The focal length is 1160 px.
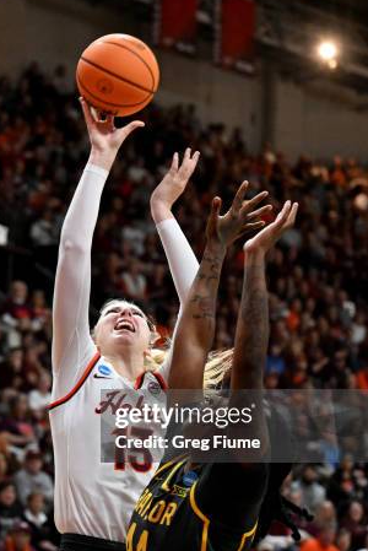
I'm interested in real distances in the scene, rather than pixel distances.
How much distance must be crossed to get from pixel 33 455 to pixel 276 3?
46.0ft

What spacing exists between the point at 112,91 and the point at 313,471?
29.0ft

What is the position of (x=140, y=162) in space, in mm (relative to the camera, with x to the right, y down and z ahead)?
(-673, -1742, 17985)

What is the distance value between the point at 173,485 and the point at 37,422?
8.28 metres

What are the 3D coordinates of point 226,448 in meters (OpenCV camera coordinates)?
(0.10, 0.42, 2.81)

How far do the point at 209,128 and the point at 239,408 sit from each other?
62.9ft

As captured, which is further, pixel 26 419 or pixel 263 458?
pixel 26 419

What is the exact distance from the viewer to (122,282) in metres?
14.7

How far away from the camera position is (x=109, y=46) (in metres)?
4.62

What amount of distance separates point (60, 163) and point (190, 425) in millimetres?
13697

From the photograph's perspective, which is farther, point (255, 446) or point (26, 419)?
point (26, 419)

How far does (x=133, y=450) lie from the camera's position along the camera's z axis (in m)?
4.06

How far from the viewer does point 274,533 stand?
1097 centimetres

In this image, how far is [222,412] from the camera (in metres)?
2.97

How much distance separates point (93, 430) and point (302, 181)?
1821cm

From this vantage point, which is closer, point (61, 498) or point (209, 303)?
point (209, 303)

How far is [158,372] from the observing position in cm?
421

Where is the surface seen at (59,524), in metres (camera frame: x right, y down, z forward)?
(-0.43, 0.86, 4.01)

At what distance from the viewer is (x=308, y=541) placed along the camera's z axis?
11530 millimetres

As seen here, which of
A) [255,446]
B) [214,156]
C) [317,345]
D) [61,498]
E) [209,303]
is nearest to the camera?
[255,446]

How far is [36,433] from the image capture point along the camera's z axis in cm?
1096

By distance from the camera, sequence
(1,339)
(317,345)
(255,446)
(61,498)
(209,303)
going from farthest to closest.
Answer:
(317,345)
(1,339)
(61,498)
(209,303)
(255,446)

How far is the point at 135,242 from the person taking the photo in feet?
52.4
